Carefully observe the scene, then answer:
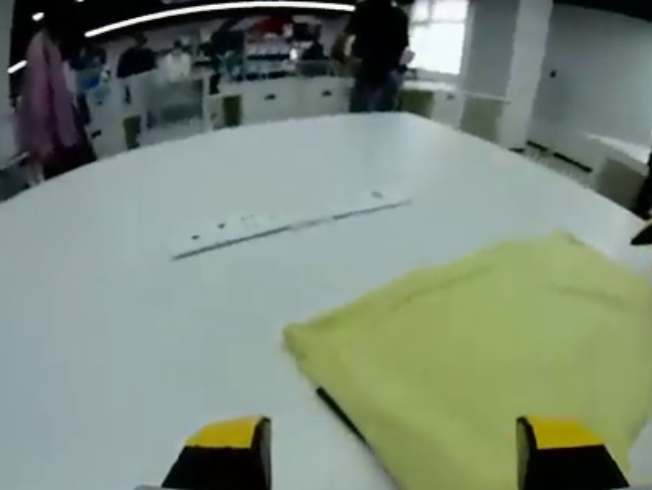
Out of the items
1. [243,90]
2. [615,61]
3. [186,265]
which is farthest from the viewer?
[615,61]

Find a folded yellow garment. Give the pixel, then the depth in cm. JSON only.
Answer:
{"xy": [488, 359], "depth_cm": 19.1}

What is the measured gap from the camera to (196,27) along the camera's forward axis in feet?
15.137

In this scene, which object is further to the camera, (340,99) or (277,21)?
(277,21)

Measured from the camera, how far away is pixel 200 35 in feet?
15.448

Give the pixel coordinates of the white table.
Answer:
(96,320)

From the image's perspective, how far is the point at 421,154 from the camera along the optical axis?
0.611 meters

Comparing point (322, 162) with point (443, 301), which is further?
point (322, 162)

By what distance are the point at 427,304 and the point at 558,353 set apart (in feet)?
0.357

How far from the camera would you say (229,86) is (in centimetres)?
199.0

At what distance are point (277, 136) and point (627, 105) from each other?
4700 mm

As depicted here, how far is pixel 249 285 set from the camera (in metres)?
0.277

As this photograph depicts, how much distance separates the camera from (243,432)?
0.087 m

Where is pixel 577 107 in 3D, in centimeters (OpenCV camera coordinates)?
(339.6, -211.2, 341.8)

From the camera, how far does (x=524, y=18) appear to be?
295.1 cm

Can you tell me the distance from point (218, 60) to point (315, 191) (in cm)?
587.6

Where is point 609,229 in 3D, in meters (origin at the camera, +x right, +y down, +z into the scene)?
(0.435, -0.038, 0.381)

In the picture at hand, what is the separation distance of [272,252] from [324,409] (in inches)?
6.85

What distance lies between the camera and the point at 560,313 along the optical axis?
0.729 feet
